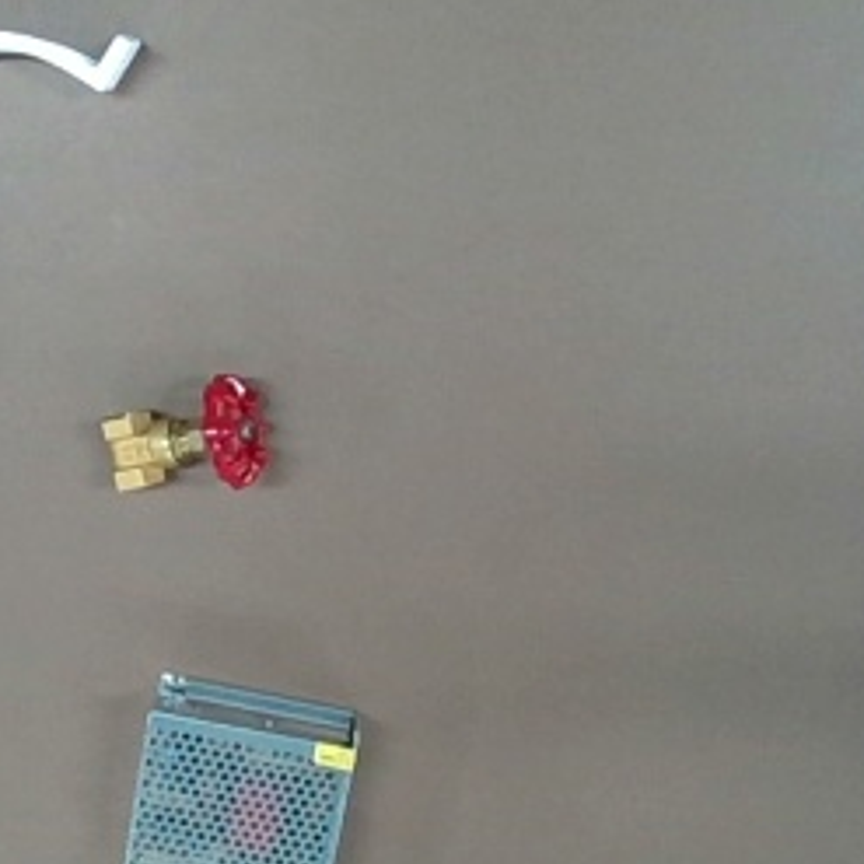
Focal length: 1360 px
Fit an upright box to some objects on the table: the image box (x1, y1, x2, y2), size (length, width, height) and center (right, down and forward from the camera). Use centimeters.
brass valve: [101, 374, 269, 493]; [7.2, 4.7, 4.7]; [-11.2, 0.1, 61.4] cm

